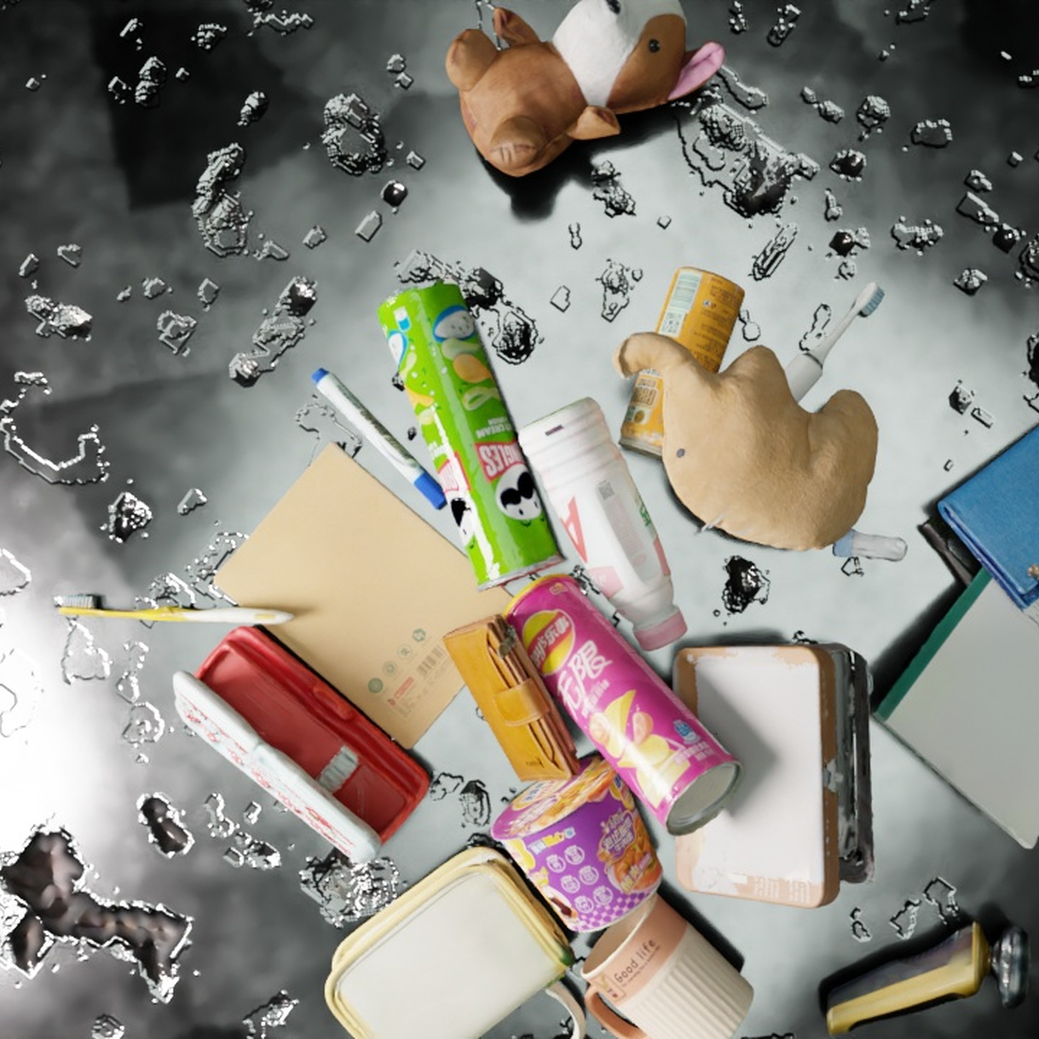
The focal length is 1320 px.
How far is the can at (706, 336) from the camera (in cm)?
102.3
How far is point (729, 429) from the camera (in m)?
0.938
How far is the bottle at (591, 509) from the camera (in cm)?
101.3
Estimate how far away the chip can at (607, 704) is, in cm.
96.0
